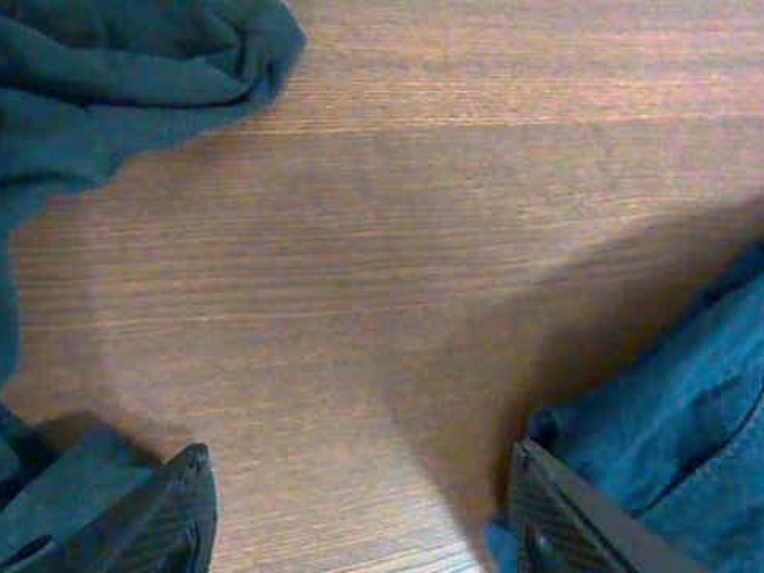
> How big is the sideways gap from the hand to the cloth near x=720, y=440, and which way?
18.8 centimetres right
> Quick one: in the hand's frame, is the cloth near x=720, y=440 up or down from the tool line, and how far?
12.0 centimetres down
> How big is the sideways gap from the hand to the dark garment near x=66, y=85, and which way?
12.7 centimetres left
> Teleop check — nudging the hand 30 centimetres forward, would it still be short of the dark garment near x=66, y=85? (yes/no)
no
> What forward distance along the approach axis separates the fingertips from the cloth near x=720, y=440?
~13.8 centimetres
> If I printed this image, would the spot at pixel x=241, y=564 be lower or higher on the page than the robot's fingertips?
lower
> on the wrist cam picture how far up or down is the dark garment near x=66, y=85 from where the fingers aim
5.4 centimetres up
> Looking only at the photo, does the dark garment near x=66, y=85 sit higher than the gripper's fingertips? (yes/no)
yes
